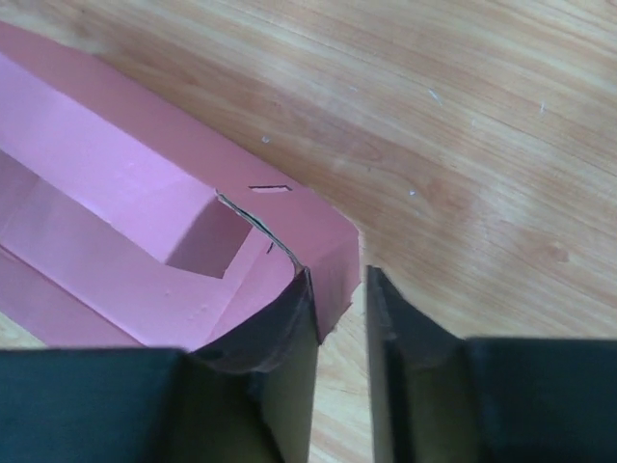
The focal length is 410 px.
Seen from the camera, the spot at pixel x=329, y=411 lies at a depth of 20.4 centimeters.
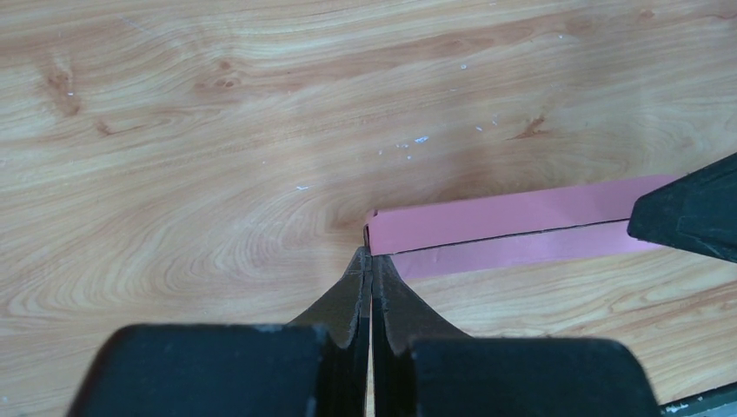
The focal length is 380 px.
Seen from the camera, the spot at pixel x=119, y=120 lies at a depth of 21.5 centimeters.
